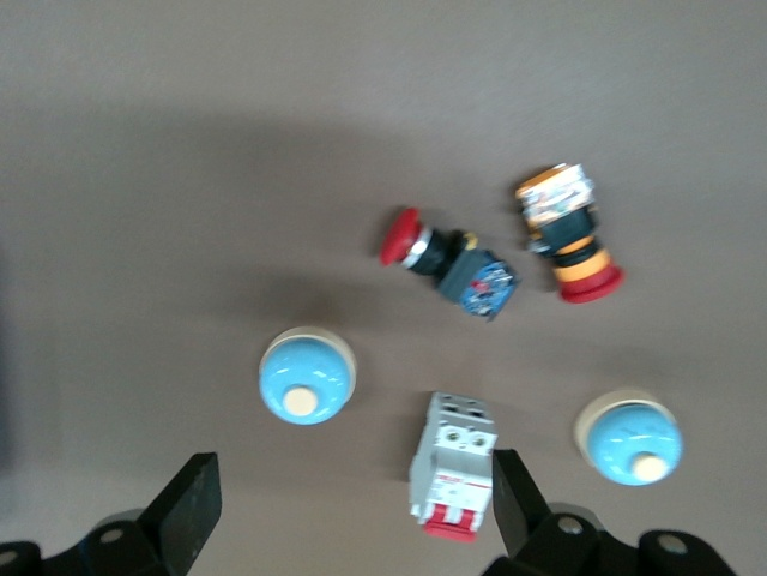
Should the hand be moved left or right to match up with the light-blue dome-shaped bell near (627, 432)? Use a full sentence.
The side of the gripper that the light-blue dome-shaped bell near (627, 432) is on is the right.
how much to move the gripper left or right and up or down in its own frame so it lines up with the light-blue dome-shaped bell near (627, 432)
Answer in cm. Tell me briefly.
You'd move 17 centimeters right and 5 centimeters down.
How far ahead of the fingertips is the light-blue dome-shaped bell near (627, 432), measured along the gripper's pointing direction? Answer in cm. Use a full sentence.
Measured along the approach axis, the fingertips are short of the light-blue dome-shaped bell near (627, 432) by 13 centimeters.
